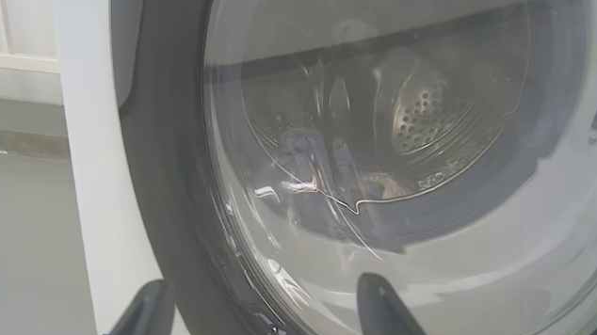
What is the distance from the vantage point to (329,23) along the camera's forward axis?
16.39 inches

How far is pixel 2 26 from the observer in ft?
4.013

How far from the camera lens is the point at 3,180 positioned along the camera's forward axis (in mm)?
1157

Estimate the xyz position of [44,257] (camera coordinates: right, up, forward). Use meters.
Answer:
(-0.507, -0.178, 0.879)

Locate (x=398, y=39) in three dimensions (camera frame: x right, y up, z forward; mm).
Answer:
(86, 108, 416)

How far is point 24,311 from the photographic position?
74.0 centimetres

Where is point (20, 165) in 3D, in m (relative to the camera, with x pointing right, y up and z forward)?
(-0.757, 0.008, 1.228)

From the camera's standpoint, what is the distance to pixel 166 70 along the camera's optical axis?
394 millimetres

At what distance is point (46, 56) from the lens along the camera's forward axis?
4.126 ft

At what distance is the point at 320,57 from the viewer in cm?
42.6

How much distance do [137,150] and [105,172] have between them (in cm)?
7.0

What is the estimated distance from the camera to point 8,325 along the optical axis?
0.707 m

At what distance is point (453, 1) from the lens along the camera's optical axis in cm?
40.0
